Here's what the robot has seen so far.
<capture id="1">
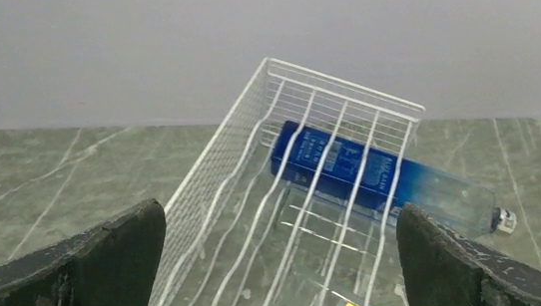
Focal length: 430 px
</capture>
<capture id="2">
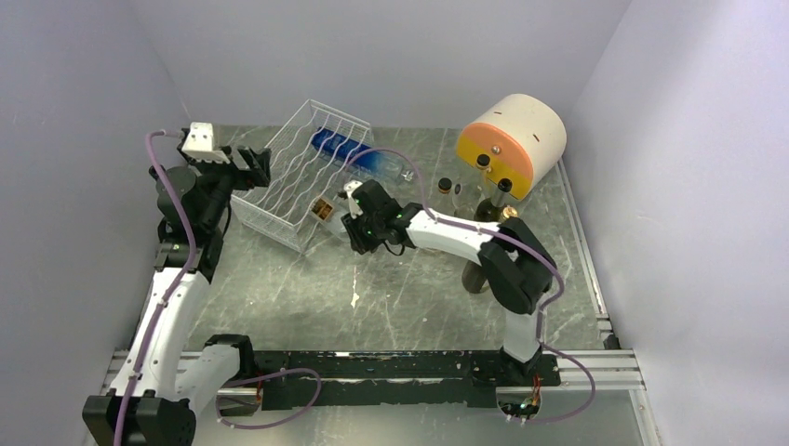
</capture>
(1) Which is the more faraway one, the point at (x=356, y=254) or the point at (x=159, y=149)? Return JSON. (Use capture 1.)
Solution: {"answer": "point at (x=159, y=149)"}
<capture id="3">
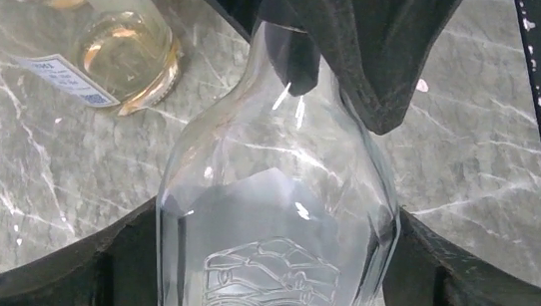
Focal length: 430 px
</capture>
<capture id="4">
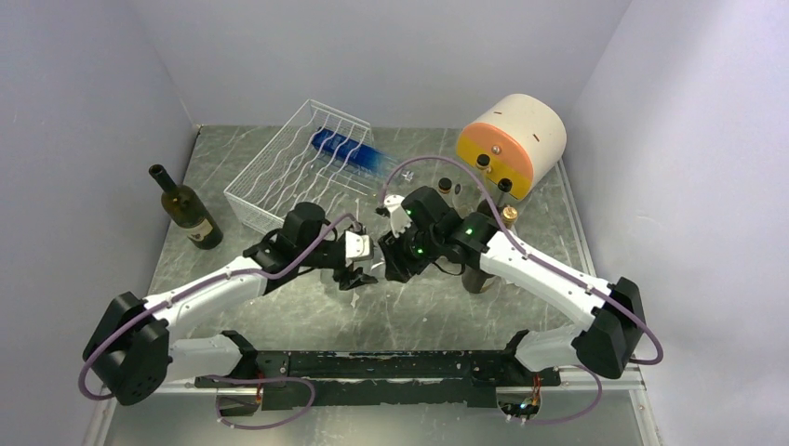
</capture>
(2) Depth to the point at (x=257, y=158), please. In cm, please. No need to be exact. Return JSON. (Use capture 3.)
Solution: {"answer_cm": 11}
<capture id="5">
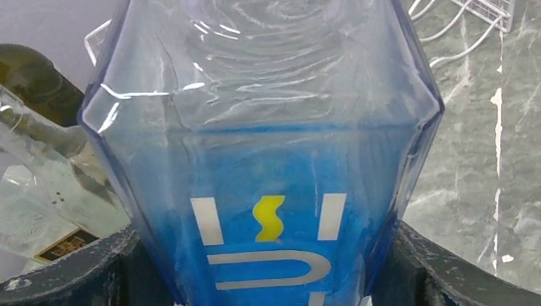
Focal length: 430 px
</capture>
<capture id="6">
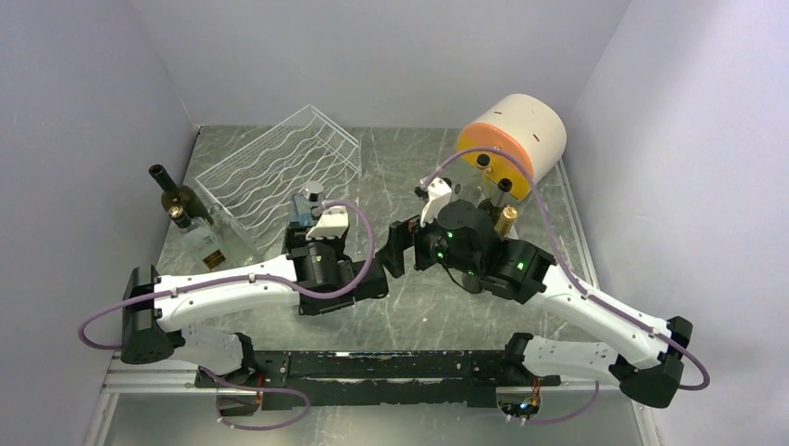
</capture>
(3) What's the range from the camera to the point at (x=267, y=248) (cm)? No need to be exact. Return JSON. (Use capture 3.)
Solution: {"answer_cm": 11}
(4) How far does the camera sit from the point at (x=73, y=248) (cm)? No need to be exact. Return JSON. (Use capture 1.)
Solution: {"answer_cm": 10}
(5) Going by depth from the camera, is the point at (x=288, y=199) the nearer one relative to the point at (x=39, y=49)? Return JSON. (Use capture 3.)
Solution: {"answer": true}
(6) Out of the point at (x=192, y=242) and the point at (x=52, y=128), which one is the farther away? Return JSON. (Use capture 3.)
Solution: {"answer": "point at (x=52, y=128)"}
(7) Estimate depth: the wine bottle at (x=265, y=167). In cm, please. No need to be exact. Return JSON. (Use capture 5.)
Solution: {"answer_cm": 8}
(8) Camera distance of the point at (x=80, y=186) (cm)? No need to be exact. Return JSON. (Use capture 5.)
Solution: {"answer_cm": 34}
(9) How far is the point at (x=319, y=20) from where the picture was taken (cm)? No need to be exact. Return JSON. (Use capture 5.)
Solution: {"answer_cm": 8}
